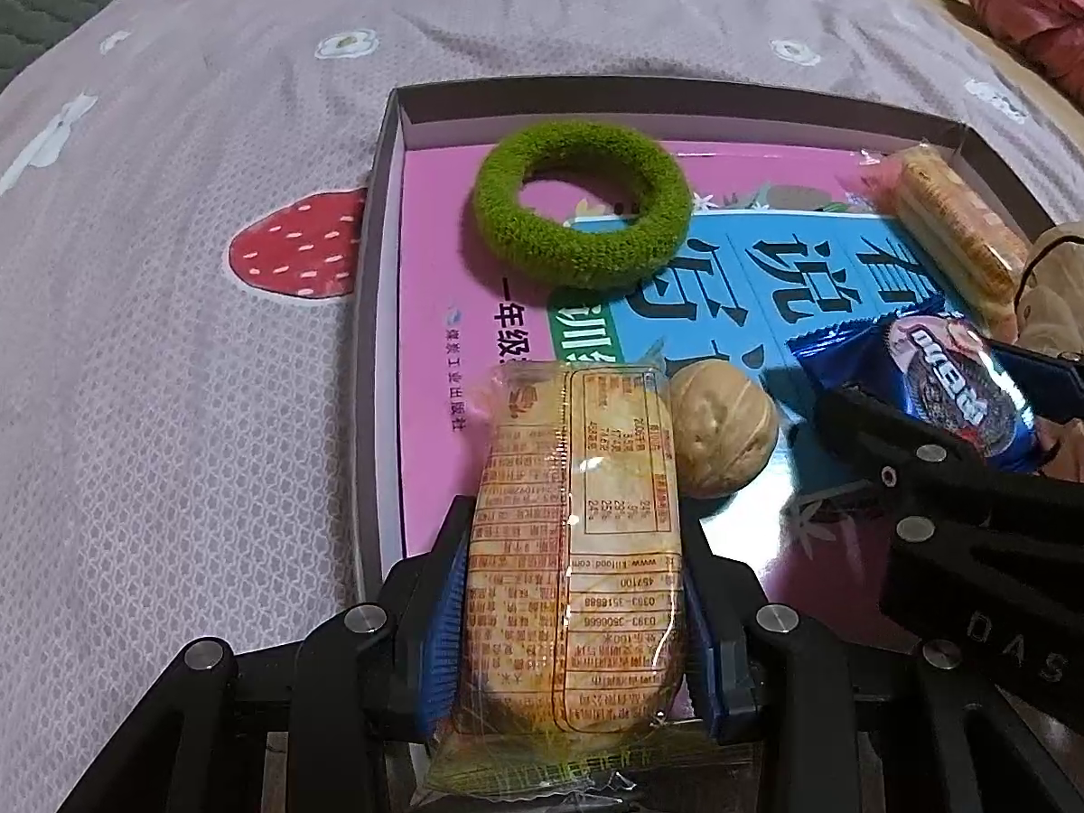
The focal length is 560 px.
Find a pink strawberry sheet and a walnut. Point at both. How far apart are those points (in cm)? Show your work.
Pink strawberry sheet: pixel (135, 201), depth ~ 18.2 cm
Walnut: pixel (723, 427), depth ~ 12.6 cm
Difference across the image ~ 24.6 cm
Depth difference = 18.2 - 12.6 = 5.6 cm
Straight-line distance = sqrt(difference across the image**2 + depth difference**2) = sqrt(24.6**2 + 5.6**2) = 25.2 cm
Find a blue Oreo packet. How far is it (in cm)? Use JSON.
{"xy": [948, 382], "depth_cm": 13.5}
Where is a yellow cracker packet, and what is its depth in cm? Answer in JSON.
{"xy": [578, 545], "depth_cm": 9.8}
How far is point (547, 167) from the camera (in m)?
0.202
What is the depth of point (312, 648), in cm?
6.7
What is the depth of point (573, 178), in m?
0.206
